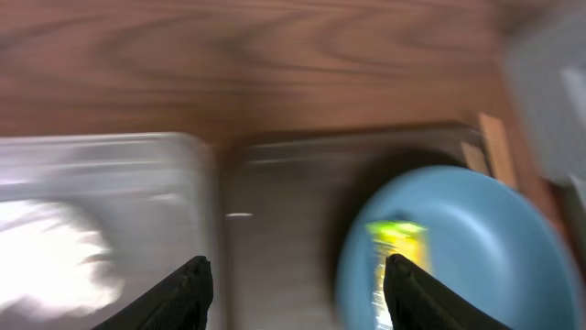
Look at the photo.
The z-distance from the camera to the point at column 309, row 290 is 24.5cm.
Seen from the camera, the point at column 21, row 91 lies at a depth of 23.7cm.
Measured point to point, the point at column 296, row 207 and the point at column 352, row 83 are 14.1cm apart.
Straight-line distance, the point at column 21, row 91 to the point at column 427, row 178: 33.8cm.
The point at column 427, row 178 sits 24.8cm from the camera.
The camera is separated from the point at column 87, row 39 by 25.8cm.
